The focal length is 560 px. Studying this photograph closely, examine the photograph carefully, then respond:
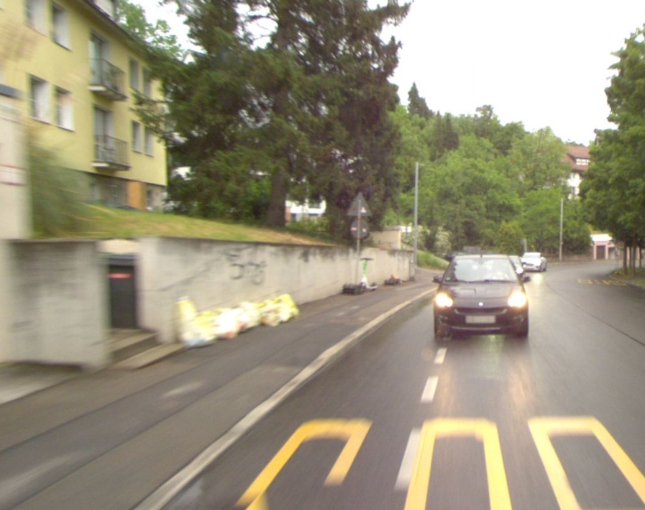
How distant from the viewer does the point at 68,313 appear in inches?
274

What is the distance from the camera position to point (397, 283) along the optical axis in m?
23.4

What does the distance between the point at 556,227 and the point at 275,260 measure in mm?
66096

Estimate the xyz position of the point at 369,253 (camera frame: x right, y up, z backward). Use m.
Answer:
(2.01, 0.06, -21.18)

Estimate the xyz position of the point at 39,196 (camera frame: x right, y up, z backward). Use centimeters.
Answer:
(-414, 92, -998)

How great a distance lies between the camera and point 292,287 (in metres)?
13.8

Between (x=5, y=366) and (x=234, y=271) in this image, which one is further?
(x=234, y=271)

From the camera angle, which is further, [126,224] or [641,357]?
[126,224]

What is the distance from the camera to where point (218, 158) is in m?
23.7

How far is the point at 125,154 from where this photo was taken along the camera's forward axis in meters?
26.7

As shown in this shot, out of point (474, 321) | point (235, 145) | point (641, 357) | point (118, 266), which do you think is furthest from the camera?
point (235, 145)

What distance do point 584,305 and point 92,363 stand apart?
12.5 meters

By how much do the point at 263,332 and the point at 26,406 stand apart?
4.86 m

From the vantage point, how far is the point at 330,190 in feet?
66.9

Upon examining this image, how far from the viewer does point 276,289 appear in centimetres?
1281

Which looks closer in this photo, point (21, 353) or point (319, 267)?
point (21, 353)

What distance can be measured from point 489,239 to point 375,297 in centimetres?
4566

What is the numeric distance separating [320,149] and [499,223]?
44.8 m

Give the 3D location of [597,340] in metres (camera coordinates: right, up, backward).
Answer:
(4.86, -1.50, -9.02)

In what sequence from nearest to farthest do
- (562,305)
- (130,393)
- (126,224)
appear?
(130,393)
(126,224)
(562,305)

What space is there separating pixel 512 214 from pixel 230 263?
5926cm

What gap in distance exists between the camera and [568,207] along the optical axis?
70759 mm

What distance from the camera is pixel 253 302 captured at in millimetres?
11650
